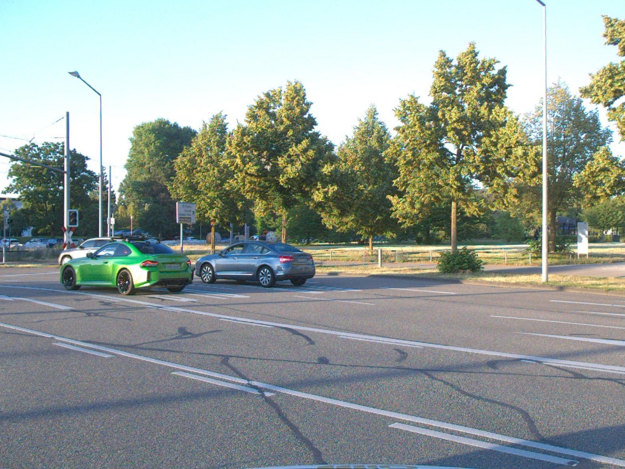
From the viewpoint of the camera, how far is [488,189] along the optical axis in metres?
25.2

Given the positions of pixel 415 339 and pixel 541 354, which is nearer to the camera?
pixel 541 354

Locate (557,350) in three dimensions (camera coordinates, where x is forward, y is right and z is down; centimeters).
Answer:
(890, 349, 158)

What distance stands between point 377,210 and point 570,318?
25.7 meters

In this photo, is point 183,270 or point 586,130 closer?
point 183,270

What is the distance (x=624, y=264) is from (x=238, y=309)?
23.0 m

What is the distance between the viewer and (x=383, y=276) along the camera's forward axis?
87.2 feet

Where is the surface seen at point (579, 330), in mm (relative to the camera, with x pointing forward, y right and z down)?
(10854, 4656, 1589)

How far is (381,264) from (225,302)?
17.7 metres

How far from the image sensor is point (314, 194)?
1294 inches

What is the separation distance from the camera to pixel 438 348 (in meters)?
9.01

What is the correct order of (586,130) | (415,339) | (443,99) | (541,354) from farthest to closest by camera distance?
1. (586,130)
2. (443,99)
3. (415,339)
4. (541,354)

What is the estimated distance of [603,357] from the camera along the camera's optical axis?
833cm

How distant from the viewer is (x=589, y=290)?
19648 millimetres

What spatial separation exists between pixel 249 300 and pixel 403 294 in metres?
4.78

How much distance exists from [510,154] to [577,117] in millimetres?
9172

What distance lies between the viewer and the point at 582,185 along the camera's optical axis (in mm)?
21395

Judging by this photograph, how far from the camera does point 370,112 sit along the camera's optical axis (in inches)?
1587

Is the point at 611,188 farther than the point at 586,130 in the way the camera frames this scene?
No

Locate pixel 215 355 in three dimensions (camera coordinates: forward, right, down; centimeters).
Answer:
(830, -126, 150)

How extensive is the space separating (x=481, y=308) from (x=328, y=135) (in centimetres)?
2030

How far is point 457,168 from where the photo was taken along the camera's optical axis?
25.4 meters

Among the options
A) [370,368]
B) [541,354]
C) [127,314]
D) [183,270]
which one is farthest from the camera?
[183,270]
